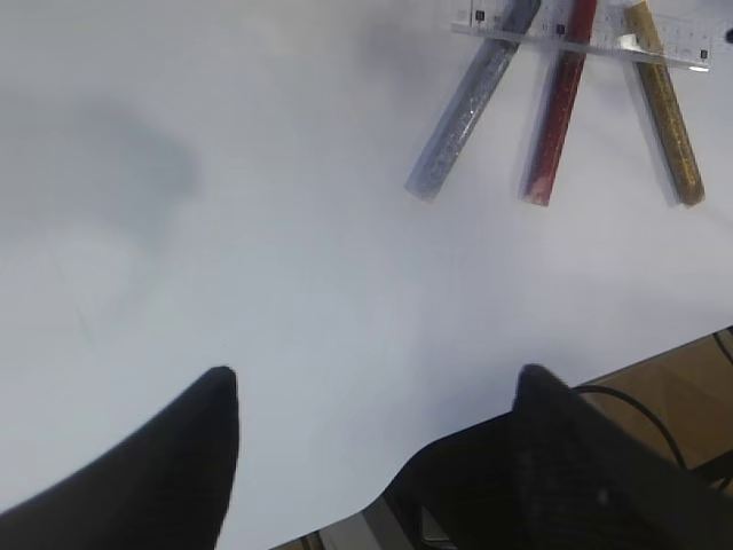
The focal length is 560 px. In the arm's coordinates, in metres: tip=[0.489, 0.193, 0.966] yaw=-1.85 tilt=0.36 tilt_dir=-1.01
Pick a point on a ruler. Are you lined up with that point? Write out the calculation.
Ruler: pixel (685, 39)
Spot straight below the gripper: (286, 276)
Gap right in the image ≈ 0.254 m
Gap up in the image ≈ 0.146 m
Image right, in the arm's axes = (cos(yaw), sin(yaw)) = (cos(-1.85), sin(-1.85)) = (-0.276, -0.961)
Image up, in the arm's axes = (-sin(yaw), cos(yaw)) = (0.961, -0.276)
Move = gap right · image right + gap up · image up = 0.254 · (-0.276, -0.961) + 0.146 · (0.961, -0.276) = (0.070, -0.284) m
New position = tip + move = (0.489, 0.193) + (0.070, -0.284) = (0.559, -0.091) m
Distance to move = √(0.070² + (-0.284)²) = 0.292 m
Lined up (within 0.02 m)? 0.292 ≥ 0.02, so no
